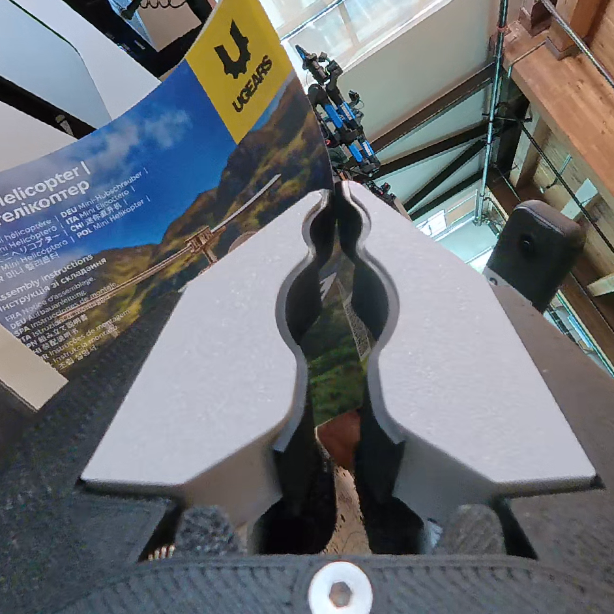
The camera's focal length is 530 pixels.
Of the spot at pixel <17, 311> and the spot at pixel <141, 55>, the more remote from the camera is the spot at pixel <141, 55>.
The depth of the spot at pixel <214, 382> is 8.0 centimetres.
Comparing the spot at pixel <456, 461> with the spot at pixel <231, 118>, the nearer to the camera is the spot at pixel <456, 461>.
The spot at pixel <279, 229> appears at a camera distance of 11.0 centimetres.
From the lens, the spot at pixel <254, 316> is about 9.1 centimetres away.
